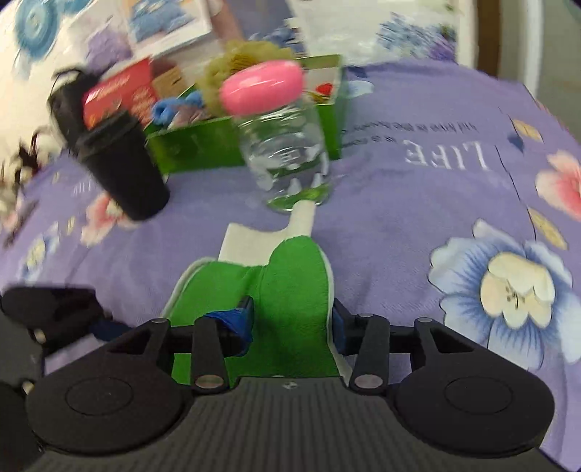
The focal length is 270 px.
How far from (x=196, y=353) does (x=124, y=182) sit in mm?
256

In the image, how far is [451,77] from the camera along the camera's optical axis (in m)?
0.36

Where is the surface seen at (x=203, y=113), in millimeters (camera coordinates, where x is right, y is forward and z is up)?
(-101, 276, 141)

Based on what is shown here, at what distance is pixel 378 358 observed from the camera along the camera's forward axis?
66 mm

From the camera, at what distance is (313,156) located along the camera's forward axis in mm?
215

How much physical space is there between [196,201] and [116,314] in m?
0.15

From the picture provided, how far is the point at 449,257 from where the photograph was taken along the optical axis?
6.63 inches

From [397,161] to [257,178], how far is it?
0.475ft

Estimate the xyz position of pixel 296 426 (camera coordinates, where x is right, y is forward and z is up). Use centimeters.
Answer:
(0.1, 4.1, -3.5)

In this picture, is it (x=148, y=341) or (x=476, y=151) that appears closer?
(x=148, y=341)

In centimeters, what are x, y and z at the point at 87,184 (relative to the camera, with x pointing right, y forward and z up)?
(-40.3, 41.7, 10.2)

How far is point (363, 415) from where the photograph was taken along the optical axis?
44 mm

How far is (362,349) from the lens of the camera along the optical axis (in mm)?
72

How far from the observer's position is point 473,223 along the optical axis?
189mm

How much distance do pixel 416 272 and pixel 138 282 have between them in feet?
0.77

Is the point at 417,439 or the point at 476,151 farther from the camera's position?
the point at 476,151

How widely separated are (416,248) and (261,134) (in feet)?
0.47

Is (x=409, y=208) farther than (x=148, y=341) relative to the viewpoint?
Yes

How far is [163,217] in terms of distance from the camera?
28.8 centimetres

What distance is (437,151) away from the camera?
0.850ft

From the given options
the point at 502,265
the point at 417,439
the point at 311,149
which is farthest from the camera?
the point at 311,149

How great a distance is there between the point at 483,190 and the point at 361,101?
233 millimetres

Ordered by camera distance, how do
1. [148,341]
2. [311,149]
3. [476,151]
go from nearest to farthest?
[148,341] < [311,149] < [476,151]
